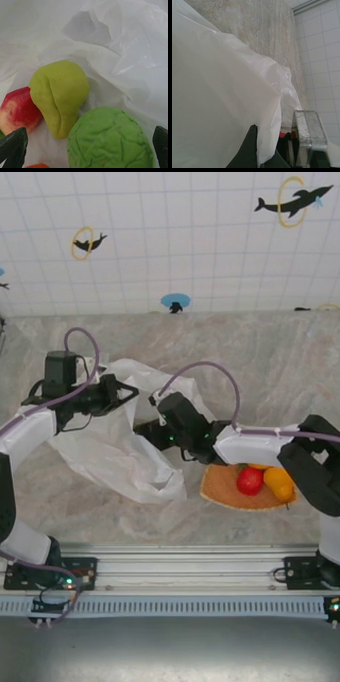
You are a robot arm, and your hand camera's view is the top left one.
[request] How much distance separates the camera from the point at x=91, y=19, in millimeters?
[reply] About 233 millimeters
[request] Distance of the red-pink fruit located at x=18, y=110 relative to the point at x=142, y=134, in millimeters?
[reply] About 130 millimeters
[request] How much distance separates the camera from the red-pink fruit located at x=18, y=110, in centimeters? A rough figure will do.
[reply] About 15 centimeters
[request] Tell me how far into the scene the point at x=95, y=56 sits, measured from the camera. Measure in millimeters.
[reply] About 196 millimeters
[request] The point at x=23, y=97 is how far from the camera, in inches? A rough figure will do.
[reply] About 6 inches
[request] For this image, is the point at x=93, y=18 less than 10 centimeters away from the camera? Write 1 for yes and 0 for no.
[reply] 0
